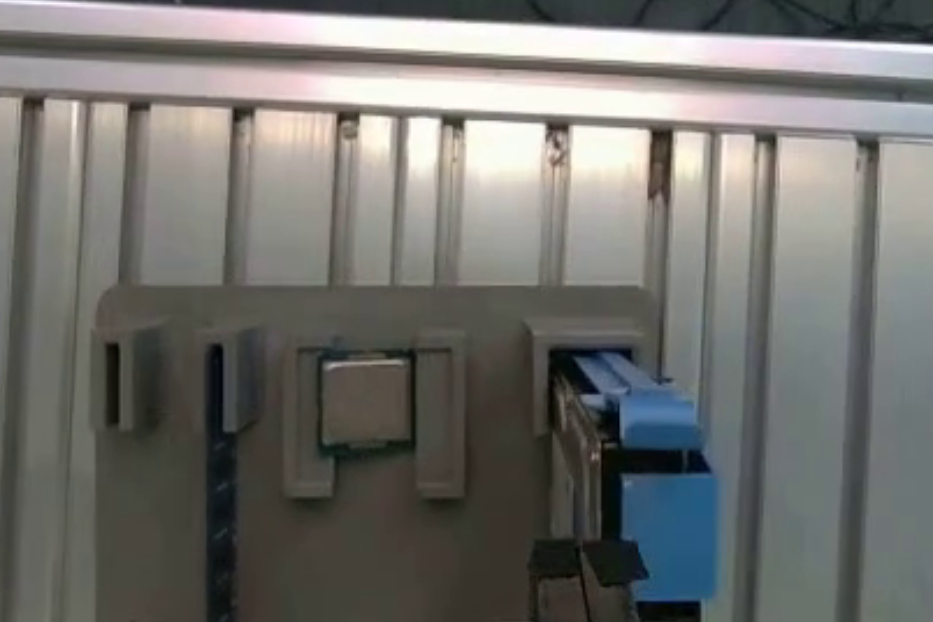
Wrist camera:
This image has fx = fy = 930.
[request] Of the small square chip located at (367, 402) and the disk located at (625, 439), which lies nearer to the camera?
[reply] disk
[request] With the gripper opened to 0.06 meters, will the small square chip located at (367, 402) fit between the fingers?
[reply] Yep.
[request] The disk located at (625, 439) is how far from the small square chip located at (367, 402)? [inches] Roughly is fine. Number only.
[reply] 6
